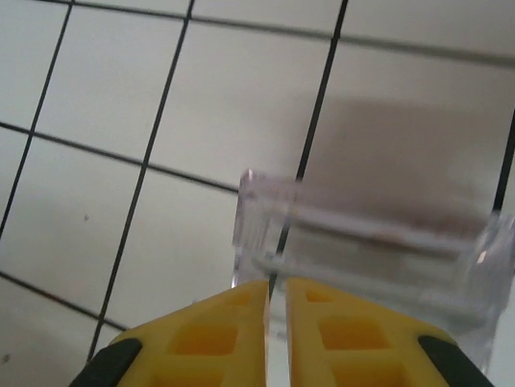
L/R offset to the box @ 384,252 from the tips?
A) 57 millimetres to the left B) 57 millimetres to the right
B
How far in front of the tool tip does the box @ 384,252 sit along the tool axis, ignoring sideways offset?
A) 178 millimetres B) 86 millimetres
B
